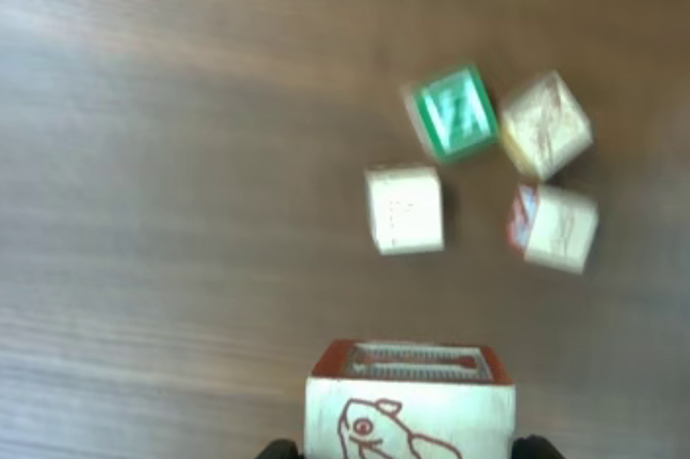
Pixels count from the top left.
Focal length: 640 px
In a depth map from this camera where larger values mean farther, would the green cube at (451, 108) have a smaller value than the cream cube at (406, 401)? no
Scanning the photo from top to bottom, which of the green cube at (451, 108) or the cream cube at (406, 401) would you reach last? the cream cube
